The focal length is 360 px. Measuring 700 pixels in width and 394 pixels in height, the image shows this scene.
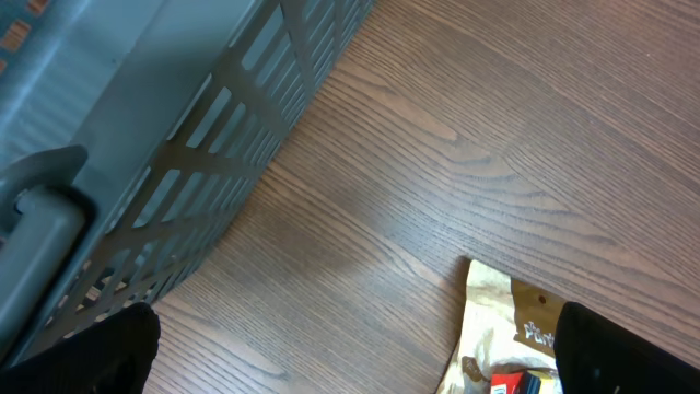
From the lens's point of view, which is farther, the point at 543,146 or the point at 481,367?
the point at 543,146

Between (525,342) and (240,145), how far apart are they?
0.902ft

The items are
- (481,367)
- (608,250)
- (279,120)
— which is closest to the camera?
(279,120)

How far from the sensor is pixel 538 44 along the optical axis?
0.346 metres

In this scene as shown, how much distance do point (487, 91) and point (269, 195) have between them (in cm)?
23.5

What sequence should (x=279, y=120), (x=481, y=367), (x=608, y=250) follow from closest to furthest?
1. (x=279, y=120)
2. (x=481, y=367)
3. (x=608, y=250)

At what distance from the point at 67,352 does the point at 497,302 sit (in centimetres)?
30.6

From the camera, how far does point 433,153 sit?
0.345 metres

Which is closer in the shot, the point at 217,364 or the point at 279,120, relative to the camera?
the point at 279,120

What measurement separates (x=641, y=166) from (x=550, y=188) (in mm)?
92

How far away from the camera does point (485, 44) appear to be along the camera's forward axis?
34.6cm

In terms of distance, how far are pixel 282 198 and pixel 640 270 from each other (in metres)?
0.356

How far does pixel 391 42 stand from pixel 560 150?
0.197m

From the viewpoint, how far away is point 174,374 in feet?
1.133

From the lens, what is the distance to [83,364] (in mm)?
69

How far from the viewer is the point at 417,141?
1.133ft

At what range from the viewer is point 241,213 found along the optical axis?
13.59 inches

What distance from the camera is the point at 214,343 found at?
1.133ft

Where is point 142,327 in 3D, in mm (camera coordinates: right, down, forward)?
(-52, 32, 88)

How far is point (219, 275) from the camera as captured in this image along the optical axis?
1.133ft

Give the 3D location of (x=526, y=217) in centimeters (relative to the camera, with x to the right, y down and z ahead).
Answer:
(17.0, 1.9, 34.4)

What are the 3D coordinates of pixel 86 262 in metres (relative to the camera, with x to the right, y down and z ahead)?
(-0.078, 0.019, 0.103)
